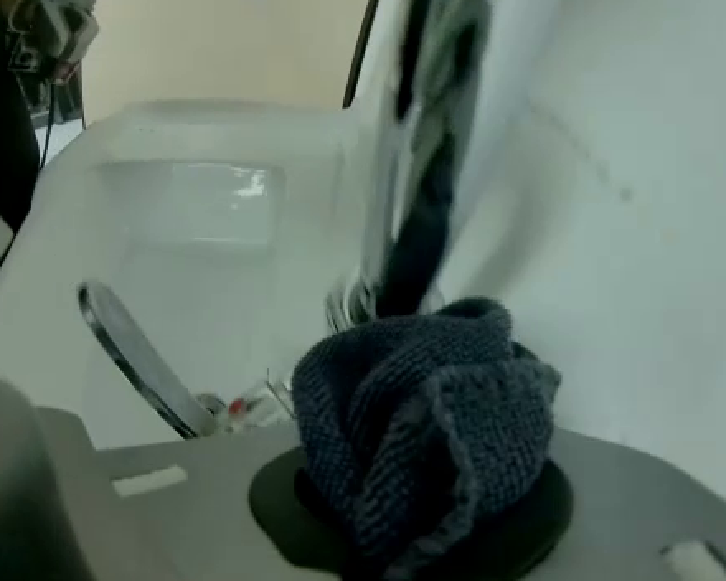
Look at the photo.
### Does point (502,292) or point (215,266) sit farther from the camera?
It would be point (215,266).

### Camera distance of point (207,345)?
Depth: 11.2 inches.

### Of point (193,231) and point (197,314), is the latter farther from the camera? Reply YES or NO.
NO

### Tell which is farther away: point (452,288) or point (218,190).
Looks like point (218,190).

